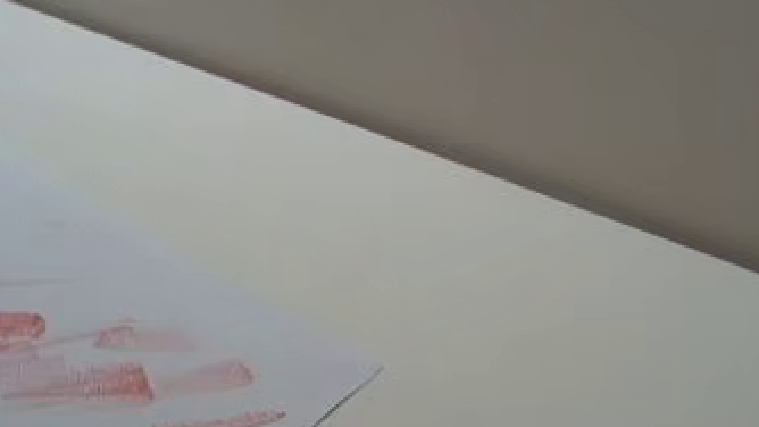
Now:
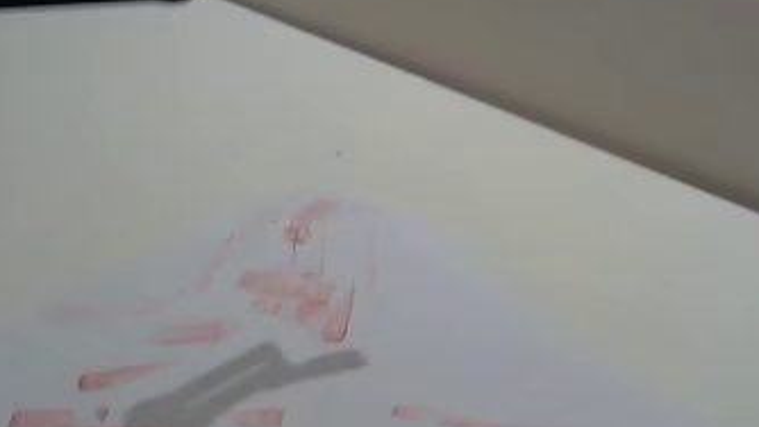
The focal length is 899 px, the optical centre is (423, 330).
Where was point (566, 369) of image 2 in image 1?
[93, 232]
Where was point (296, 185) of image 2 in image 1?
out of view
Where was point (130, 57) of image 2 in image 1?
out of view
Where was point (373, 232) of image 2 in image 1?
out of view
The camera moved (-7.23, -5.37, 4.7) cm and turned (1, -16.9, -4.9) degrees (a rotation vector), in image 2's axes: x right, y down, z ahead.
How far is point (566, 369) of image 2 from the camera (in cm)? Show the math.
In image 1: (93, 232)
Lens distortion: small
Without the rotation = (93, 232) rotated by (-1, 16.9, 4.9) degrees = (380, 238)
Disparity in x = 380 − 566 = -186 px
Pixels from centre = 380 − 423 = -43 px
Depth = (focal length × move right − pixels from centre × move ahead) ÷ disparity = (899 × (-7.23) − (-43) × 4.7) ÷ (-186) = (-6499.77 − (-202.1)) ÷ (-186) = -6297.67 ÷ (-186) = 33.9 cm
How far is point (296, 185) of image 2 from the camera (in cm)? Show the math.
In image 1: out of view, so can't triangulate
Depth ≈ 43.4 cm
